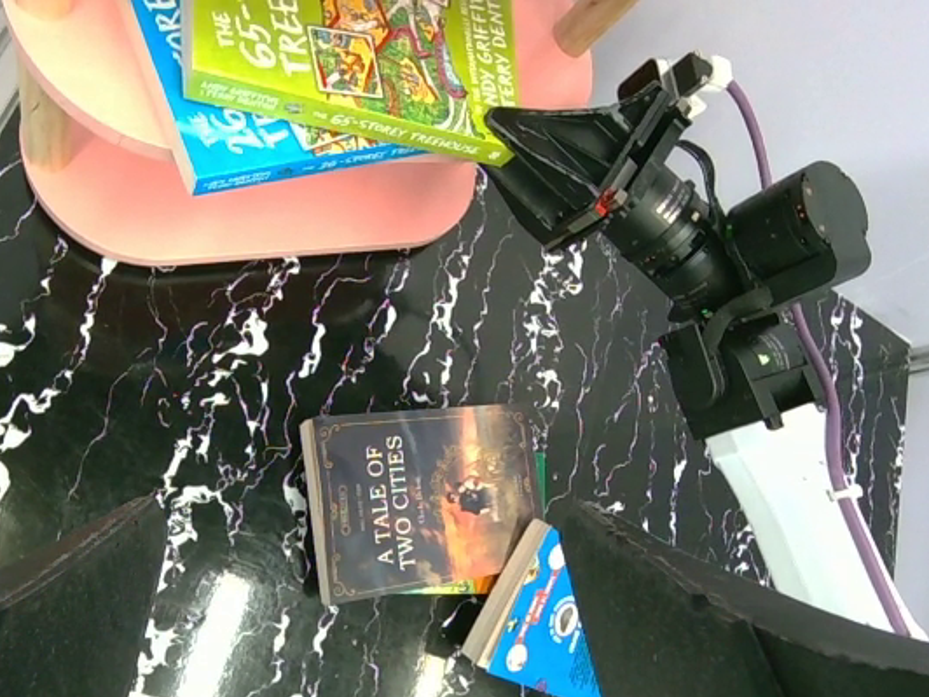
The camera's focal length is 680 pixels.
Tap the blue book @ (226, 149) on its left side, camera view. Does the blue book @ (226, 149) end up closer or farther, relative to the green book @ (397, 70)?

Closer

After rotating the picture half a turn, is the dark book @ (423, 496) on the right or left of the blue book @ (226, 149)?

Left

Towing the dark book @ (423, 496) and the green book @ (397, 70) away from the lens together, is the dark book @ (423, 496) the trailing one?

No

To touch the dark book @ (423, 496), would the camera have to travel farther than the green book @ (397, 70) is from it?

Yes

